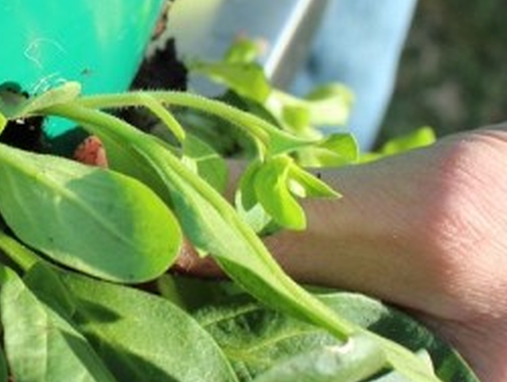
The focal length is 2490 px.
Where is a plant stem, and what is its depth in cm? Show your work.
Location: (161, 110)
Endpoints: (57, 104), (305, 139)
Size in pixels = √((305 - 57)² + (139 - 104)²) = 250 px
Actual size ≈ 5.2 cm
Depth = focal length × actual size / size in pixels = 2490 × 5.2 / 250 = 51.8 cm
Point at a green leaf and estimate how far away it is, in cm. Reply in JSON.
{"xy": [248, 250], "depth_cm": 48.7}
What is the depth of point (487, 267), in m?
0.54
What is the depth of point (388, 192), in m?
0.54
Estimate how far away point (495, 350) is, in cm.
54.2
